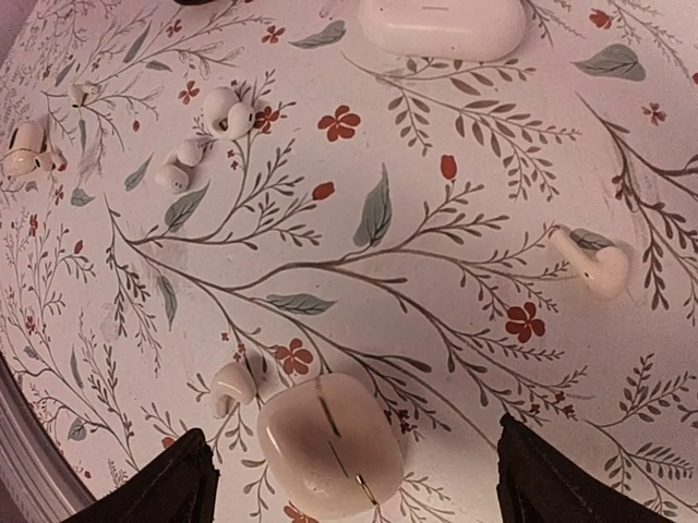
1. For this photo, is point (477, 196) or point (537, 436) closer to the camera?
Point (537, 436)
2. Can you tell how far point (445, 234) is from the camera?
Approx. 13 centimetres
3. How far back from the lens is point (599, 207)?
Approx. 11 centimetres
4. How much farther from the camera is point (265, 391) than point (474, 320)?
Approx. 2 centimetres
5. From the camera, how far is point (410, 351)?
Approx. 13 centimetres
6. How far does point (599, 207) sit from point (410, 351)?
Approx. 9 centimetres
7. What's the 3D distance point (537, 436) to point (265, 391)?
Approx. 11 centimetres
